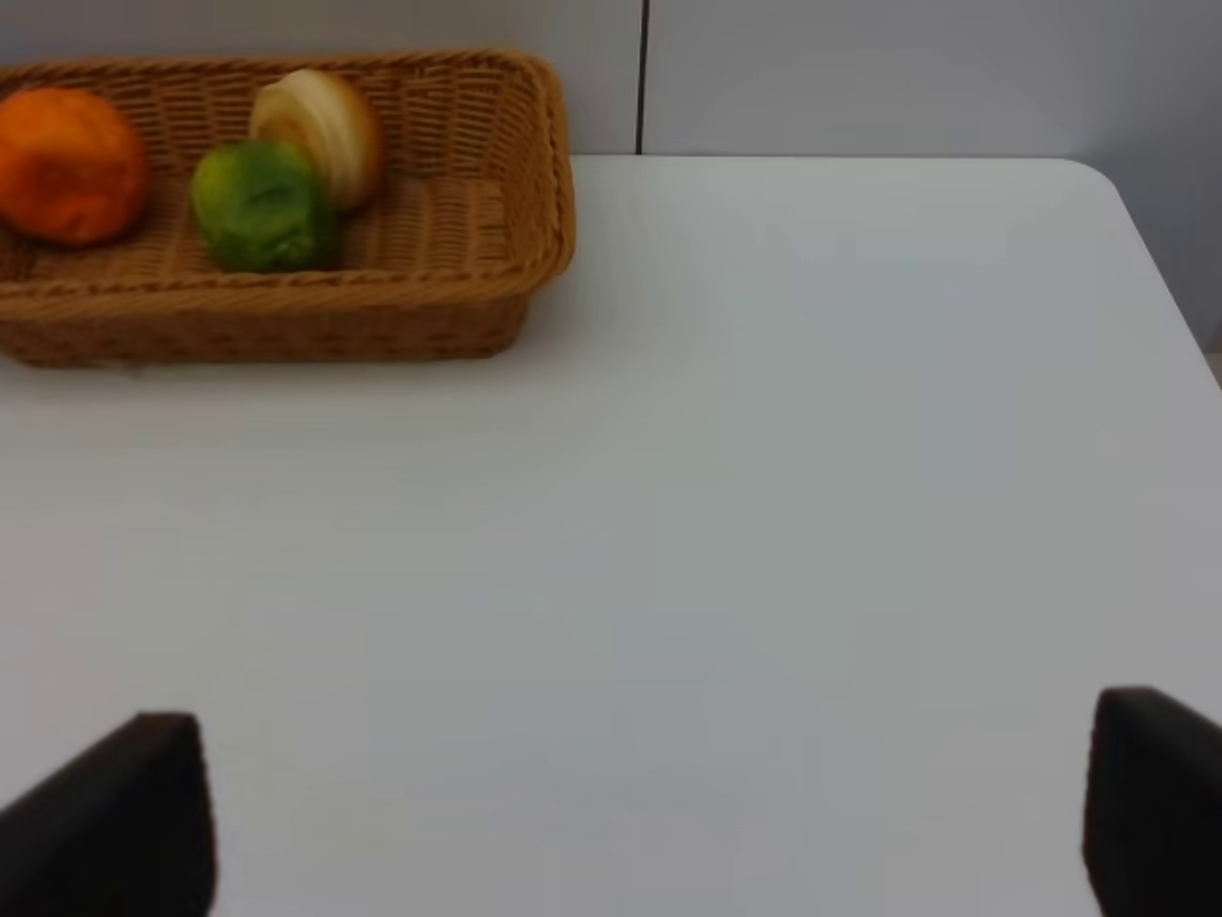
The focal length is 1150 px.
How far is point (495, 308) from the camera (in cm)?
51.3
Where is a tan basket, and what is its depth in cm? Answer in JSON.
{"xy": [464, 234], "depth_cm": 60.9}
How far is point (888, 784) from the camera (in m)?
0.407
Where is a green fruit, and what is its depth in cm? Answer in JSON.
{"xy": [264, 214], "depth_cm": 52.2}
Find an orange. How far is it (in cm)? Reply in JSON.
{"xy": [73, 163], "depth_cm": 53.7}
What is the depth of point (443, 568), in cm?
46.9
